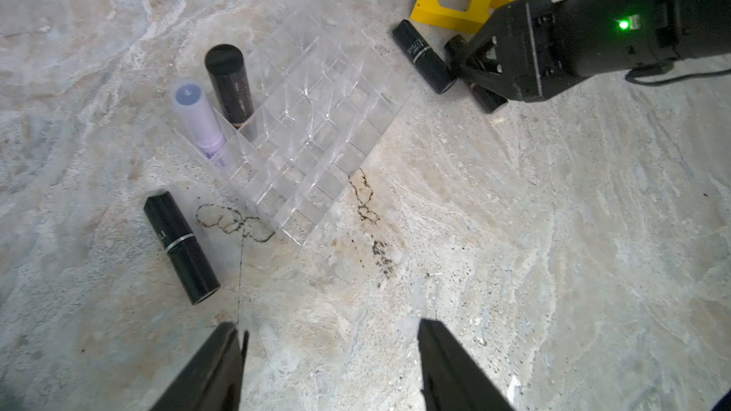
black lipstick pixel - (228, 81)
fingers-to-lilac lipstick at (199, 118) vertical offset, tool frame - Up by 3.3 centimeters.
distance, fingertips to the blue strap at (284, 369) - Not in view.
